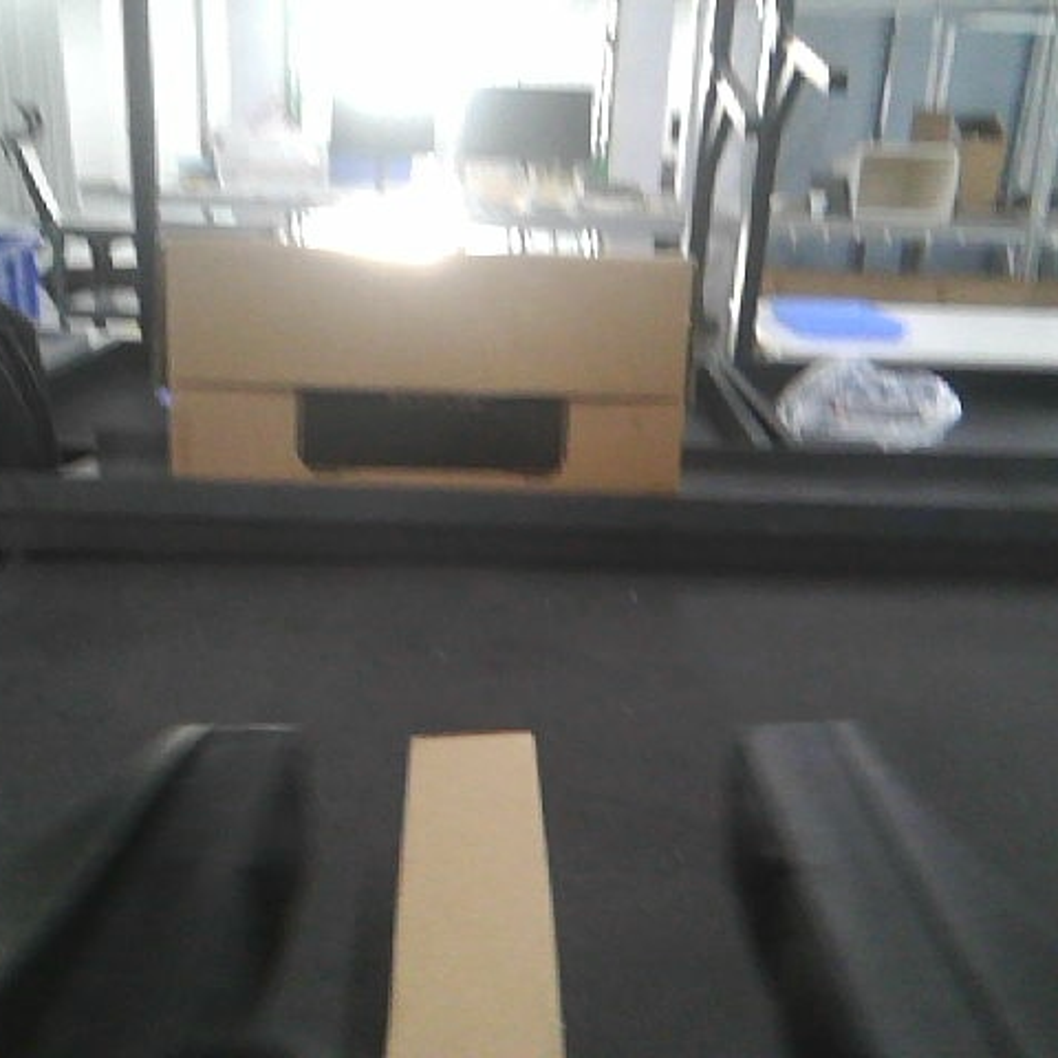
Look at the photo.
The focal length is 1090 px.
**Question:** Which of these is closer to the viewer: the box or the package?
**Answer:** package

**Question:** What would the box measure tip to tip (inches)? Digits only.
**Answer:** 17.9

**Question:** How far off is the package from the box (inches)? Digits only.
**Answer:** 24.7

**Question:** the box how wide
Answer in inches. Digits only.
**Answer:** 7.8

